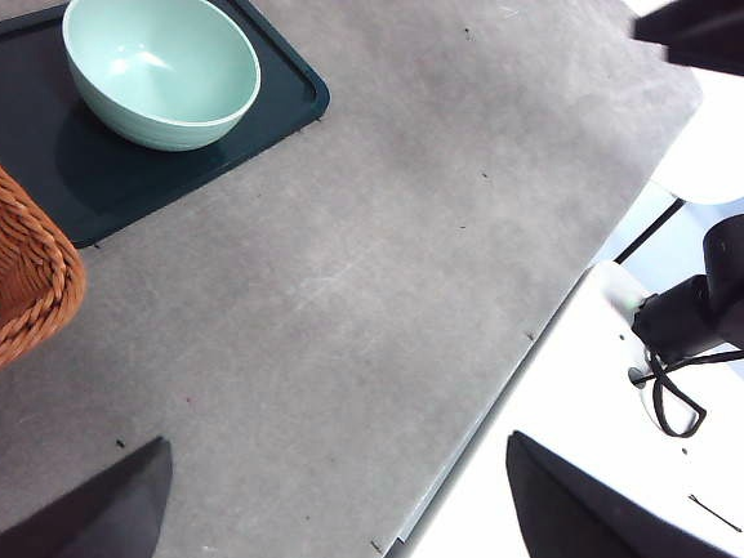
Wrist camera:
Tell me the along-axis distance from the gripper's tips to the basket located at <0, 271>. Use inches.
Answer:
Around 7.2 in.
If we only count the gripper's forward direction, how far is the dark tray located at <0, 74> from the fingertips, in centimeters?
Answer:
Around 29.9 cm.
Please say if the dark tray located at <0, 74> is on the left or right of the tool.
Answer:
Left.
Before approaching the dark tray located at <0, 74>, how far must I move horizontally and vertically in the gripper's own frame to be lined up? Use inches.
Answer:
Left by 8.6 in, up by 3.2 in.
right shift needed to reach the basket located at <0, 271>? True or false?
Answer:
False.
